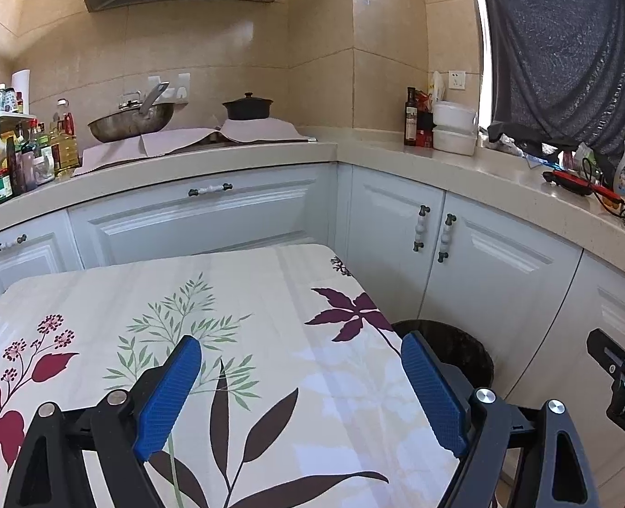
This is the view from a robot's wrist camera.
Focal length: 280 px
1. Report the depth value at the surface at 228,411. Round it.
22 cm
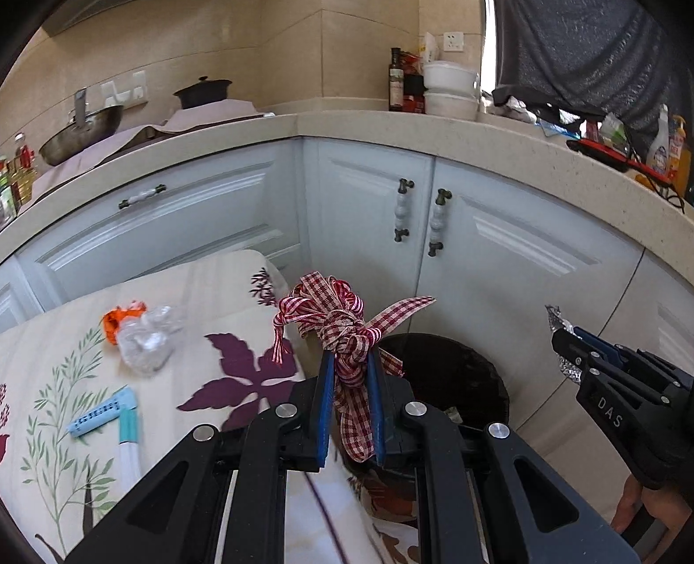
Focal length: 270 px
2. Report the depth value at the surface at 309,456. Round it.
6 cm
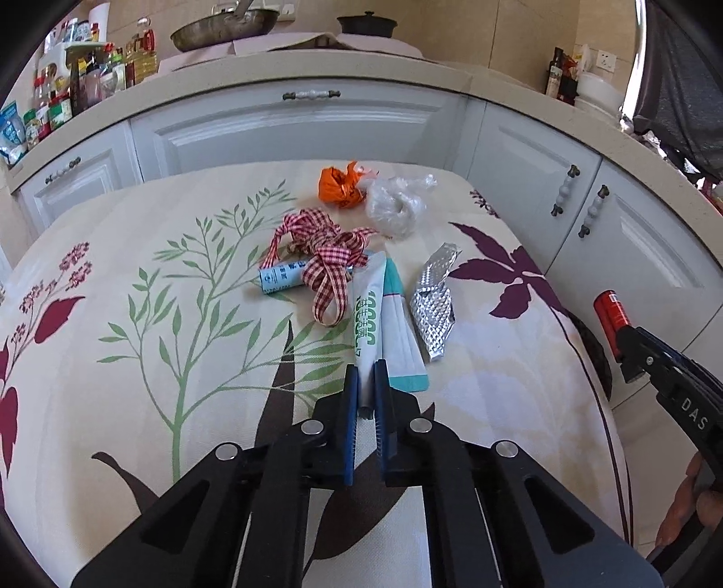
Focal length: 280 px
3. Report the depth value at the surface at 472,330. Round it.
16 cm
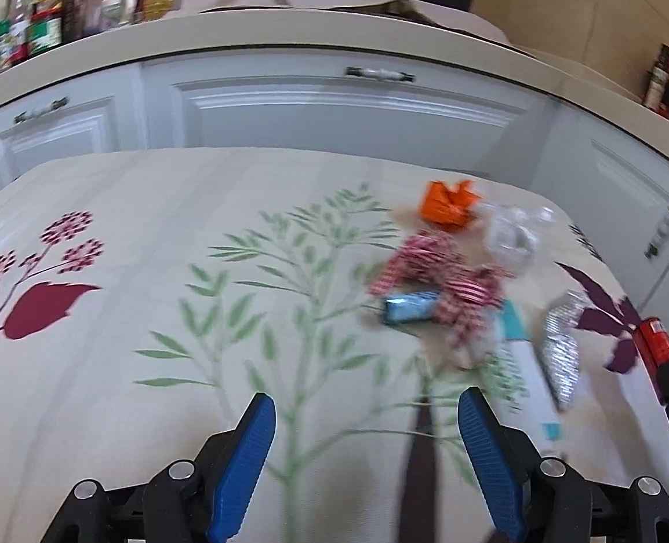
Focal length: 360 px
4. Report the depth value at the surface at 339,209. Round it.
29 cm
